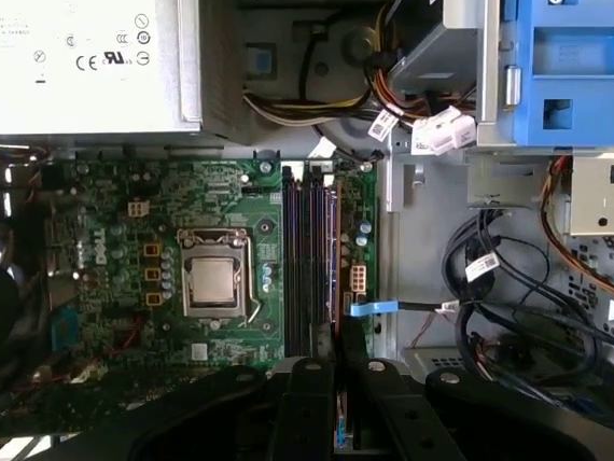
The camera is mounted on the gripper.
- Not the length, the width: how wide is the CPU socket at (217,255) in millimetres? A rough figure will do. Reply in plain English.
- The CPU socket at (217,255): about 49 mm.
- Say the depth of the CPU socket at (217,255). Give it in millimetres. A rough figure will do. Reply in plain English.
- The camera is 309 mm from the CPU socket at (217,255).
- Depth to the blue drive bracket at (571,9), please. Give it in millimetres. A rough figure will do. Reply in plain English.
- Maybe 149 mm.
